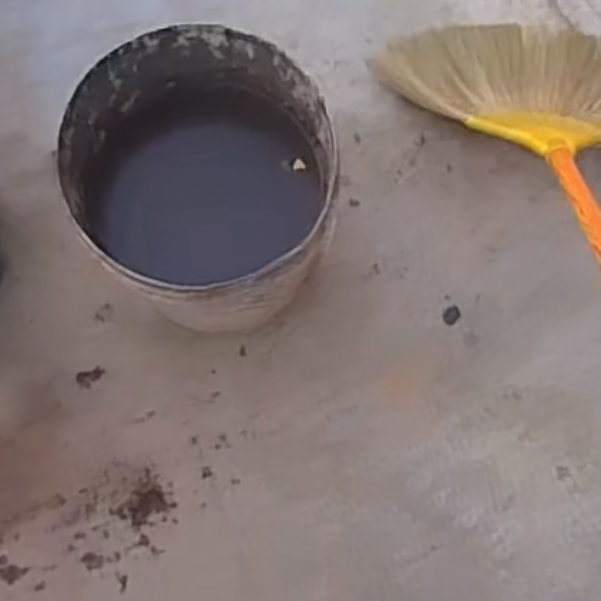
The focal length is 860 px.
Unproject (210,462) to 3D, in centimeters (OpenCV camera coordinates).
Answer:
(-12.1, 21.2, 112.3)

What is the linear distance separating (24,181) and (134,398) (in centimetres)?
33.9

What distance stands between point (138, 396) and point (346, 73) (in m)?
0.55

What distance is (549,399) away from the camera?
1.16 metres

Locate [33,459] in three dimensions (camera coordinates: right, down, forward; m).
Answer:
(-0.354, 0.209, 1.111)

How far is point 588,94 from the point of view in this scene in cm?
116.2

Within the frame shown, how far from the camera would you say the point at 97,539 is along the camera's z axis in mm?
1091

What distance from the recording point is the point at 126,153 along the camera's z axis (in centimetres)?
99.5

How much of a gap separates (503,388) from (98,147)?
613mm

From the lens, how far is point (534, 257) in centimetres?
119.2

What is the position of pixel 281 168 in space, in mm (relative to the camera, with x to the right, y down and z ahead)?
(-24, -151, 974)

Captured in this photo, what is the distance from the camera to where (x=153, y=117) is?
98.4 centimetres

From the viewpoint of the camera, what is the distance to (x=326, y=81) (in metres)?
1.24

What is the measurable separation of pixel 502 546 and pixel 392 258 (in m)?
0.40

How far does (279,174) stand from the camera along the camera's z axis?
971 mm

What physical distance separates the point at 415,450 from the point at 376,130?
0.45 m

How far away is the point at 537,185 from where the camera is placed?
1.22 metres
